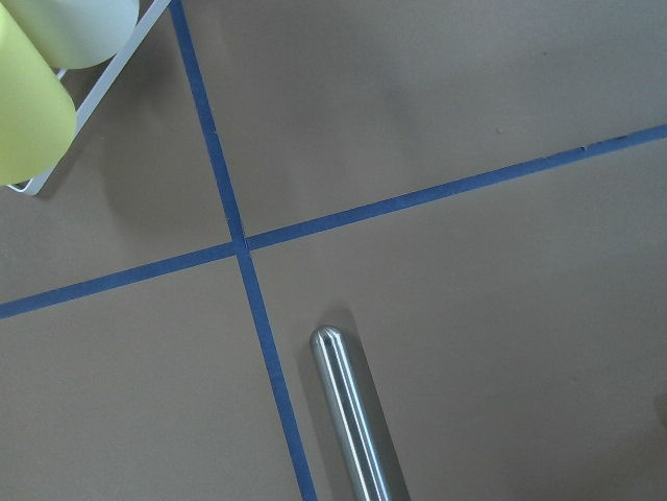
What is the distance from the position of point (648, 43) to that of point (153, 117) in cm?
38.0

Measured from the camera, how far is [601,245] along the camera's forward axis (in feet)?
1.181

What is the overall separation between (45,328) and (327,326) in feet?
0.633

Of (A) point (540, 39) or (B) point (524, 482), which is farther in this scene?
(A) point (540, 39)

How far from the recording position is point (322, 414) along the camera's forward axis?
339mm

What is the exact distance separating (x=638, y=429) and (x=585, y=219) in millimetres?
158

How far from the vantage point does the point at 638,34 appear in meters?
0.374

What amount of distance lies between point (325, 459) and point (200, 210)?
0.195 m

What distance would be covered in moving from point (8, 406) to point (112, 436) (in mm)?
72

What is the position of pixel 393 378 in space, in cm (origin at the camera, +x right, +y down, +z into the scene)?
(4.2, 8.8, 34.3)

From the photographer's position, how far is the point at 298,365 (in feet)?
1.116

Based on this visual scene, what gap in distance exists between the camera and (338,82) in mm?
356

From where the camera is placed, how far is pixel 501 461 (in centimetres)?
34.4

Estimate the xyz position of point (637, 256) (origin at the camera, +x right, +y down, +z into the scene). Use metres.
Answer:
(0.226, 0.002, 0.361)

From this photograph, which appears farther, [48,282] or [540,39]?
[540,39]

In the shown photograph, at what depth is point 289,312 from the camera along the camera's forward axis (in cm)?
34.2

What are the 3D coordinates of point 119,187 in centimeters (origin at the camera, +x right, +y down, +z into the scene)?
(-15.1, -4.6, 34.0)

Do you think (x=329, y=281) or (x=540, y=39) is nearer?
(x=329, y=281)

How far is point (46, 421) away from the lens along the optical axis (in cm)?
32.6

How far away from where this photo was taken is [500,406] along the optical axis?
0.347 m

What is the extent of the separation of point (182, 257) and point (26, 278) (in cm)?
10.6
